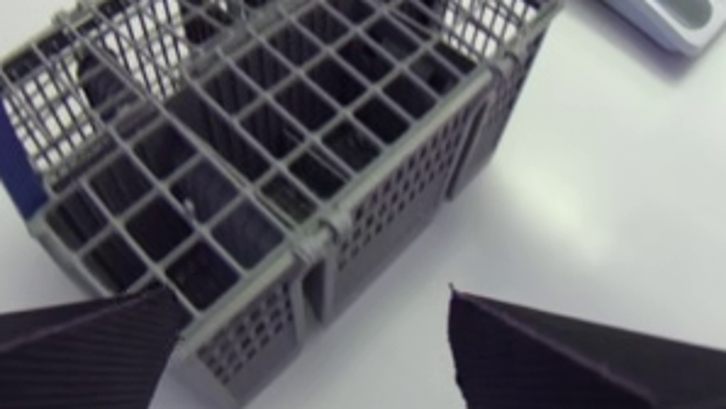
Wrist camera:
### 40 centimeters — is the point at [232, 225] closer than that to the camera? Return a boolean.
True

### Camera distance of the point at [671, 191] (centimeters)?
About 32.0 centimeters

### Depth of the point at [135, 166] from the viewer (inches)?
About 6.2 inches

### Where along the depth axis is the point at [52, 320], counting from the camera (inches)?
About 2.7 inches

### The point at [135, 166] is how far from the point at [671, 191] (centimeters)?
About 31.5 centimeters

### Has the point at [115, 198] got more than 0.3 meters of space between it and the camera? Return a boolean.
False

